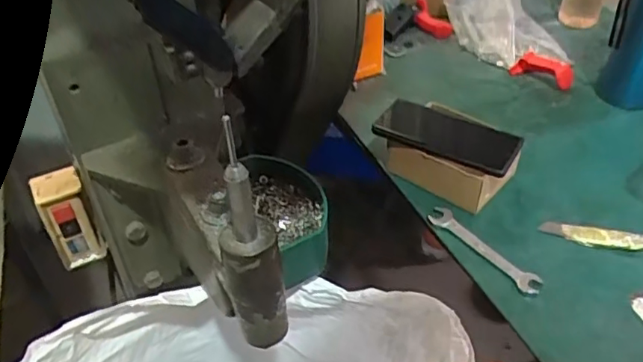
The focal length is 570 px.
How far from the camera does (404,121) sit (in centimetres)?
76.2

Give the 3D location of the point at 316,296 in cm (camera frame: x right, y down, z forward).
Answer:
(-0.5, 10.9, 53.8)

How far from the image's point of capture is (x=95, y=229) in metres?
0.587

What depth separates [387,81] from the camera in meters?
0.866

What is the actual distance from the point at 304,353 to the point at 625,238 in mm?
376

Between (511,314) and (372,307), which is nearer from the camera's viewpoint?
(372,307)

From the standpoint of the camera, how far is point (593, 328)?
55.4 centimetres

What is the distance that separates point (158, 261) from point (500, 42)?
0.706m

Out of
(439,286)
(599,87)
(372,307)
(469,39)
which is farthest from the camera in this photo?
(439,286)

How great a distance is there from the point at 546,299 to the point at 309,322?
0.798ft

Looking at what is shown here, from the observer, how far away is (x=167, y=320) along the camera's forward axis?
576mm

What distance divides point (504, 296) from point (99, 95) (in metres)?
0.439

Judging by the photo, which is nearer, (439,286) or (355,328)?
(355,328)

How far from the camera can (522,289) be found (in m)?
0.591

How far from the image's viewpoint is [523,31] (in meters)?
1.084

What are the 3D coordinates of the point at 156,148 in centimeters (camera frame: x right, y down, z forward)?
(-15.3, -3.0, 52.9)

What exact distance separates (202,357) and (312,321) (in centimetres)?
14.8

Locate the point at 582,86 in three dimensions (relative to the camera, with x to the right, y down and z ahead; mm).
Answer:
(416, -151, 909)

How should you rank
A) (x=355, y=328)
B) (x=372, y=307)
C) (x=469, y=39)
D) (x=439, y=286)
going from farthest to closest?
(x=439, y=286)
(x=469, y=39)
(x=355, y=328)
(x=372, y=307)

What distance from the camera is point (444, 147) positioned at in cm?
78.8

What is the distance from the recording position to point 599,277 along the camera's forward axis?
1.964 feet

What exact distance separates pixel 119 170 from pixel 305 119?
367 millimetres

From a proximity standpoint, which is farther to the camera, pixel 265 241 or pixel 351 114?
pixel 351 114
